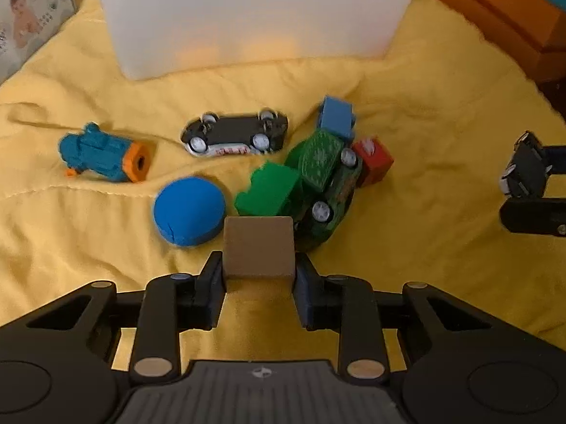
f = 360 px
Q1. Suppose a person claims the red block located at <375, 160> is farther from the lens than the brown wooden cube located at <259, 245>. Is that person wrong or right?
A1. right

Q2. Would pulling the teal toy toward the black-and-white car mean dragging it to the left in the image?
A2. no

Q3. To centre the teal toy in the frame, would a right or left pan of the camera help?
A3. left

Q4. Suppose a toss meant for the black-and-white car hit the blue block located at <337, 117> instead. Did it go wide to the right or left of the target, as seen by the camera?
A4. right

Q5. The arm must reach the brown wooden cube located at <259, 245>, starting from the red block located at <375, 160>; which direction across the image is that, left or right?
A5. left

Q6. If objects are stored in an array ordered by image column, with index 0 at the left, which gets index 0: the red block located at <375, 160> or the brown wooden cube located at <259, 245>?
A6. the brown wooden cube

